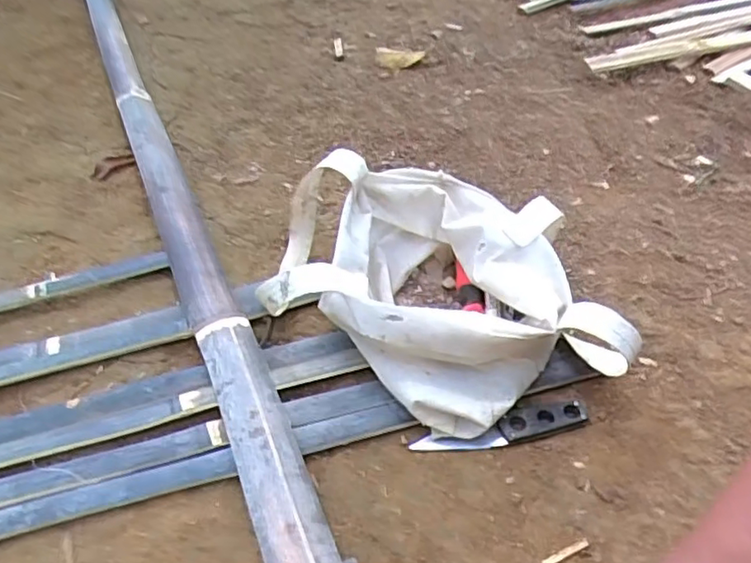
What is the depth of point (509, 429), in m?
0.538
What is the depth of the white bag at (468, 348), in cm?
58.4
